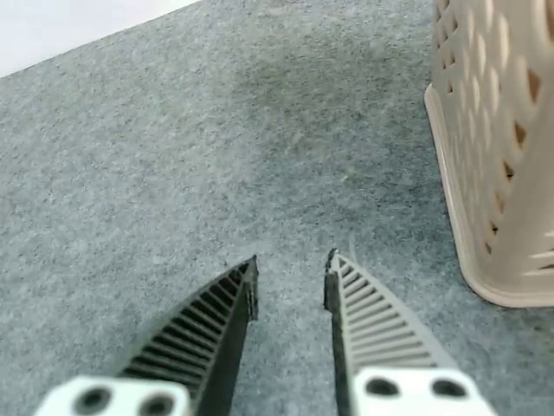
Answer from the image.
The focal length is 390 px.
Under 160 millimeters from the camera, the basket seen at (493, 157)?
yes

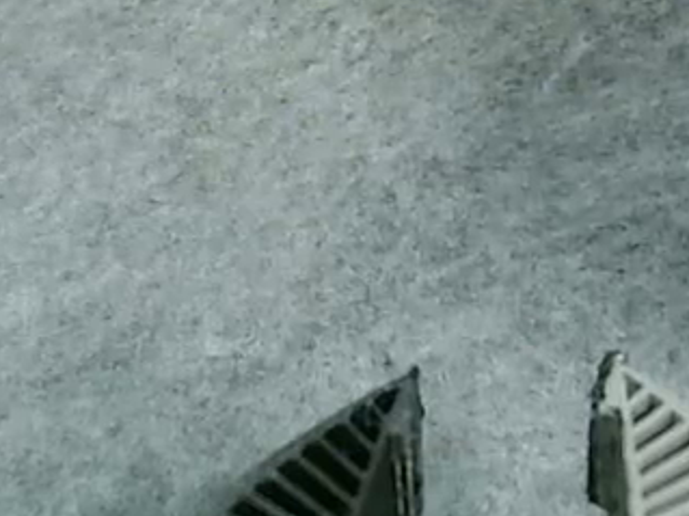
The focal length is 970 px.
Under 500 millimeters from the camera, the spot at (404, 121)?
yes

